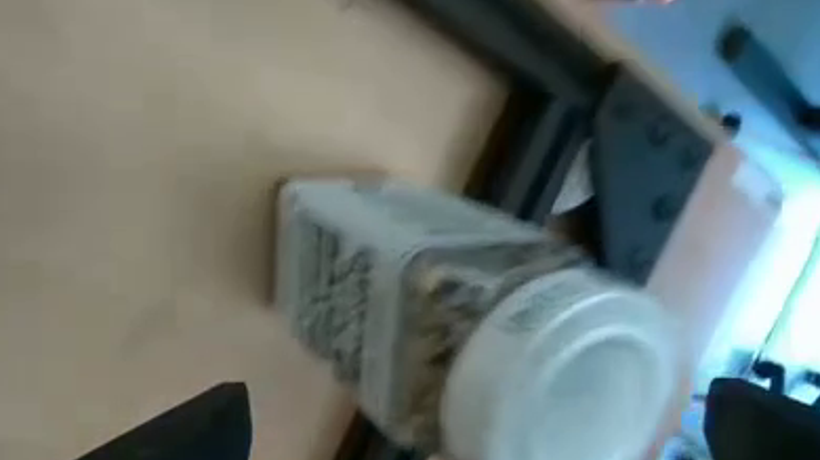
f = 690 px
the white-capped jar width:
5.4cm.
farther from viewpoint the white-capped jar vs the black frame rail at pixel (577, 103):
The black frame rail.
